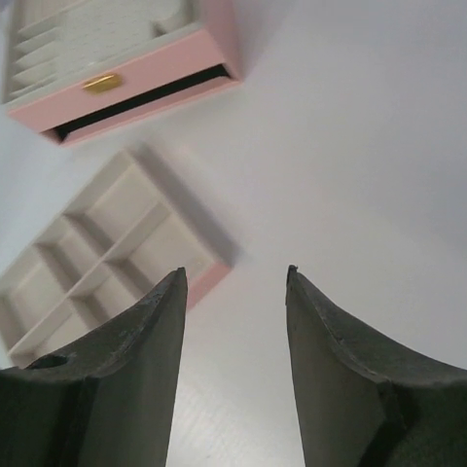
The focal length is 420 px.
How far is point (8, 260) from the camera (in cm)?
47.3
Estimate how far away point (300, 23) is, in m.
0.403
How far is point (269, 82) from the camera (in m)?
0.399
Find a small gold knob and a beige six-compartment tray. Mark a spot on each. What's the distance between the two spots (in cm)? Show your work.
Small gold knob: at (100, 85), depth ~ 38.7 cm
Beige six-compartment tray: at (120, 238), depth ~ 38.3 cm
Difference in the image plane ~ 14.4 cm
Depth difference = 38.7 - 38.3 = 0.4 cm
Total distance = sqrt(difference in the image plane**2 + depth difference**2) = sqrt(14.4**2 + 0.4**2) = 14.4 cm
